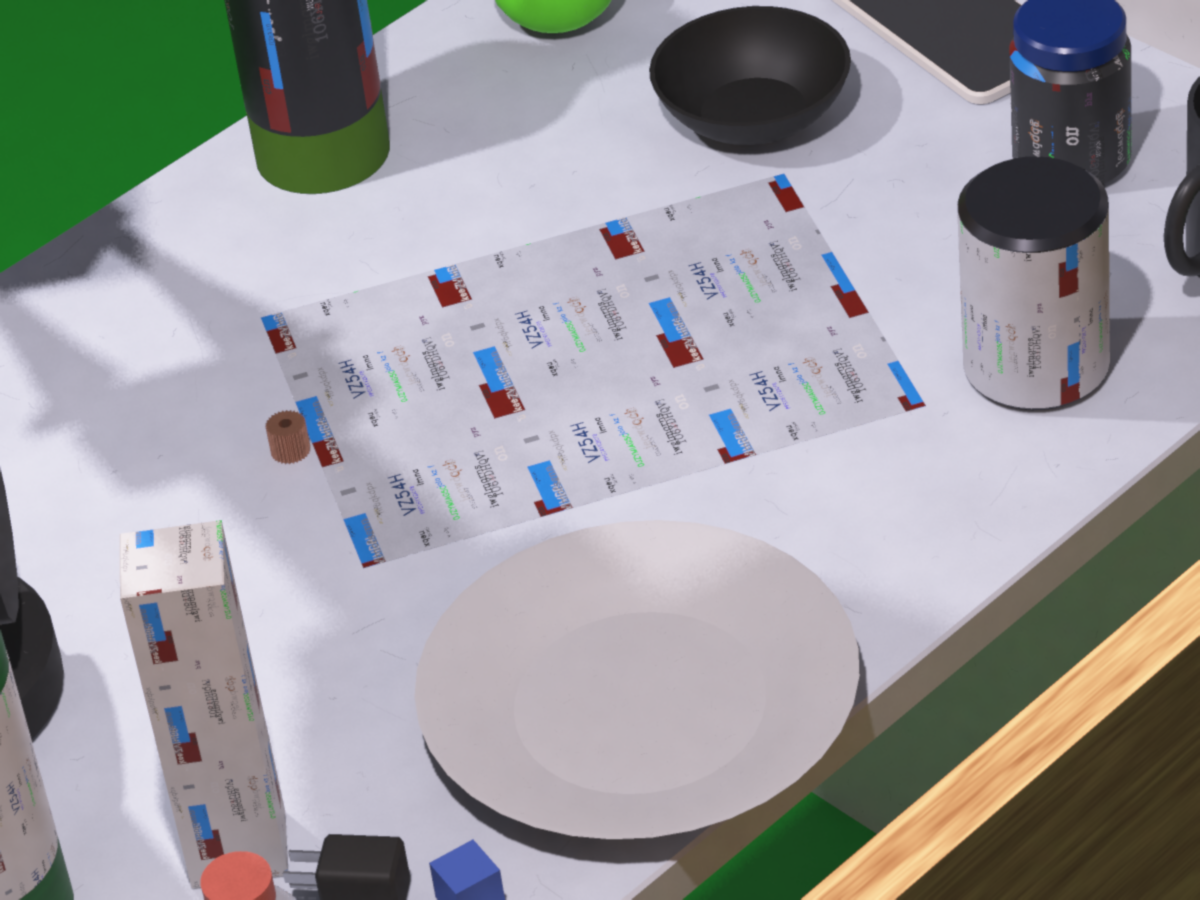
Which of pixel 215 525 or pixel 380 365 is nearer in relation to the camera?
pixel 215 525

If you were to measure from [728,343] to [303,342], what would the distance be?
22.6cm

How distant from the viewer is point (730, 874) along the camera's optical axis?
280.4 cm

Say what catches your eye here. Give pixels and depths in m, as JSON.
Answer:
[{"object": "box", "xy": [202, 694], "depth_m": 1.632}, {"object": "plate", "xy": [637, 679], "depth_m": 1.780}]

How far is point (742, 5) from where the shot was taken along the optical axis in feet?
7.170

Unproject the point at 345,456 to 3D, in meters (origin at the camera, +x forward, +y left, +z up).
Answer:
(1.924, 0.129, -0.003)

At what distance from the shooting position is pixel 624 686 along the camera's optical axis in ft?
5.832

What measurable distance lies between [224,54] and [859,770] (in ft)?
3.916

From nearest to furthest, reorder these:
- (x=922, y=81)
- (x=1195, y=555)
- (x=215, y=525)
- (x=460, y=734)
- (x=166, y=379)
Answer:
(x=215, y=525) → (x=460, y=734) → (x=166, y=379) → (x=922, y=81) → (x=1195, y=555)

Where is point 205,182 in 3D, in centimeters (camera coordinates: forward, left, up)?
(210.7, 22.0, 14.9)

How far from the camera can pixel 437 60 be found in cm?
217.3

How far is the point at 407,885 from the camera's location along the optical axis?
1.696 meters

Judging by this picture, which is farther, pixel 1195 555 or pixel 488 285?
pixel 1195 555

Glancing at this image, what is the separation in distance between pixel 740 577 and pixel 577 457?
13.7 cm

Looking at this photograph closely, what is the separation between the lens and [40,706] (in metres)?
1.787

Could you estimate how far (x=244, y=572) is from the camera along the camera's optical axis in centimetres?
186.7

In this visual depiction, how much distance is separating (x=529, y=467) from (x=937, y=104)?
357 mm

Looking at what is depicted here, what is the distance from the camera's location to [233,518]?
1897 millimetres
